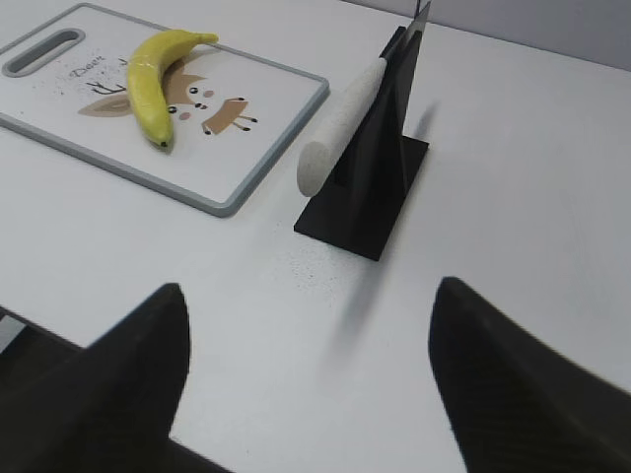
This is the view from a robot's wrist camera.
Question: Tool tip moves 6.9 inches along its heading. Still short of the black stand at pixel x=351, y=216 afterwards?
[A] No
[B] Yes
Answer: [B]

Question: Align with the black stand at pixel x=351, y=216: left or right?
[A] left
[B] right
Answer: [B]

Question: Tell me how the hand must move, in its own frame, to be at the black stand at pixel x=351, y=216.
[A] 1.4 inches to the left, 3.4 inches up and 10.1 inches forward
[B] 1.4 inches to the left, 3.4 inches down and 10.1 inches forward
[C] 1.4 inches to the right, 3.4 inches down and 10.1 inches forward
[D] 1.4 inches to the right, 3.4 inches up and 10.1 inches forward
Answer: [C]

